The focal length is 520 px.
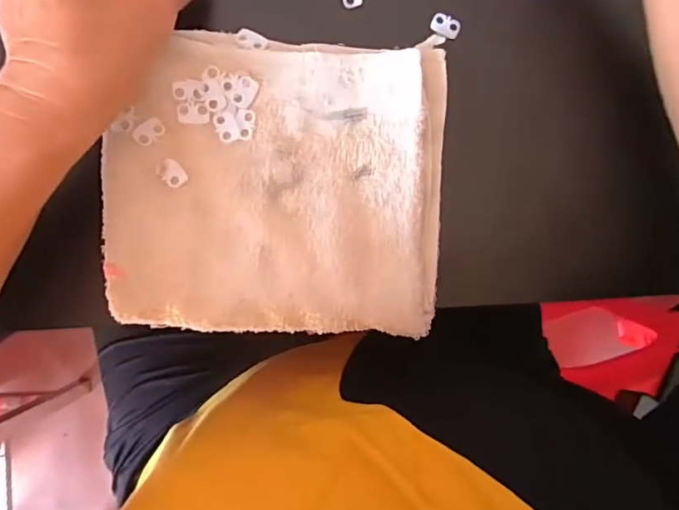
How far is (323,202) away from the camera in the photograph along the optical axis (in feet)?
1.028

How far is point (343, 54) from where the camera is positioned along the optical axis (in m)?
0.312

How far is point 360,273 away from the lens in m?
0.308

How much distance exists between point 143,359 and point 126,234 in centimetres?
22.9

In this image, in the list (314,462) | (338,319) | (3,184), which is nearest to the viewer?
(3,184)

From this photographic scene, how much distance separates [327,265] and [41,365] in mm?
982

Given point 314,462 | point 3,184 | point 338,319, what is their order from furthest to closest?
point 338,319
point 314,462
point 3,184

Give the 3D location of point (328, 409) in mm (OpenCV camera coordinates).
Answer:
(-6, 97, 326)

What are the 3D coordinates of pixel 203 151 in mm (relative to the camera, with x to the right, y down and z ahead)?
(-79, -61, 316)

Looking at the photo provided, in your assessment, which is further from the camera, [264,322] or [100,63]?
[264,322]

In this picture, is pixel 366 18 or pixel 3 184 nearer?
pixel 3 184

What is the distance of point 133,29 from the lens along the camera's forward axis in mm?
262

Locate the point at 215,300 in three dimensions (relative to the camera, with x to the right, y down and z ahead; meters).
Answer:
(-0.071, 0.026, 0.310)

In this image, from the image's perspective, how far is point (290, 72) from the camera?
31.3cm

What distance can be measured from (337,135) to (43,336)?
96.4cm

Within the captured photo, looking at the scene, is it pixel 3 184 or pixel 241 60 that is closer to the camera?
pixel 3 184

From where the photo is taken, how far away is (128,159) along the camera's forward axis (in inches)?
12.38

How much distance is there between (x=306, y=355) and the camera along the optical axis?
422 mm

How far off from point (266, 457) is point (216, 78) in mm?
216

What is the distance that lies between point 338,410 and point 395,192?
139 millimetres

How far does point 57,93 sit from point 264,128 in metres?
0.107

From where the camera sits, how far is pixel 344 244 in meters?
0.308

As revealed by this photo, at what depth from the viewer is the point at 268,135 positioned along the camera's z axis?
12.46 inches
